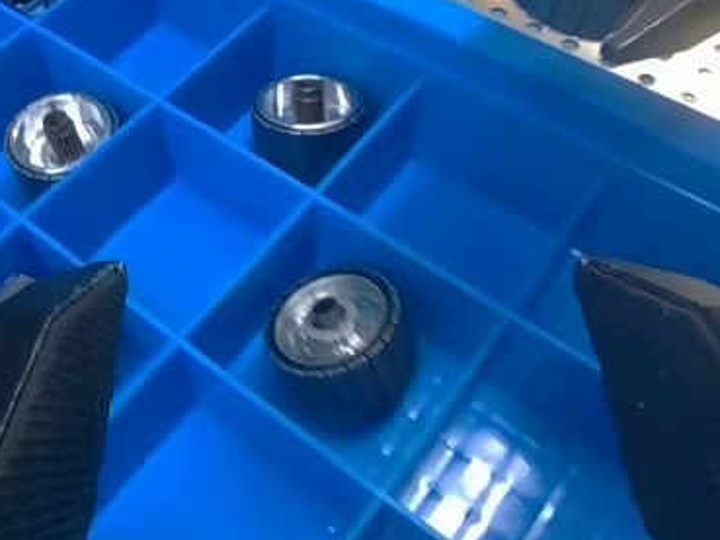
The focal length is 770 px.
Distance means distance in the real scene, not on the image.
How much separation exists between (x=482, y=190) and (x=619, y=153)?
44mm

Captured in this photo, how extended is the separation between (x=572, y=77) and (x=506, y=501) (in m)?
0.105

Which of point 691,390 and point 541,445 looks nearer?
point 691,390

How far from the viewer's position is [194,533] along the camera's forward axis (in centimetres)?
17.8

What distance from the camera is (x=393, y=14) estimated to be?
0.207m

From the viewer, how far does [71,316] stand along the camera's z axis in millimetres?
81

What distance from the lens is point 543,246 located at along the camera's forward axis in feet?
0.730

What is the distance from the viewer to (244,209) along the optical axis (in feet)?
0.721

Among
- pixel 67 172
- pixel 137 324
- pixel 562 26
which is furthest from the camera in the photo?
pixel 67 172

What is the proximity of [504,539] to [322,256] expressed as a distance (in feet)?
0.269

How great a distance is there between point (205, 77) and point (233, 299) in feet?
0.254

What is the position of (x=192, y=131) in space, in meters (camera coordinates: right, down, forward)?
(-0.047, -0.039, 0.209)

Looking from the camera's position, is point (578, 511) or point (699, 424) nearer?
point (699, 424)

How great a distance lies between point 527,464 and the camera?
19.1cm

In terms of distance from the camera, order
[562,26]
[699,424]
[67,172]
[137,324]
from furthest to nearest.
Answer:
[67,172] > [137,324] > [562,26] > [699,424]

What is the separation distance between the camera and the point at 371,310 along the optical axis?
0.187 metres

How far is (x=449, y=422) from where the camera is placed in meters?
0.192

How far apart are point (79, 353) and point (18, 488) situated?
20 millimetres

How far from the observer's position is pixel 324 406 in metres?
0.188

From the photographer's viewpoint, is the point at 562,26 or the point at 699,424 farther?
the point at 562,26

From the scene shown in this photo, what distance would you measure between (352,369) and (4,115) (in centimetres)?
14.5

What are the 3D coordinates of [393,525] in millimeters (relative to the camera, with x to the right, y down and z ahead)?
(6, 53, 163)

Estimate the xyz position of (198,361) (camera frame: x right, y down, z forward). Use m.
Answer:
(-0.037, 0.021, 0.173)
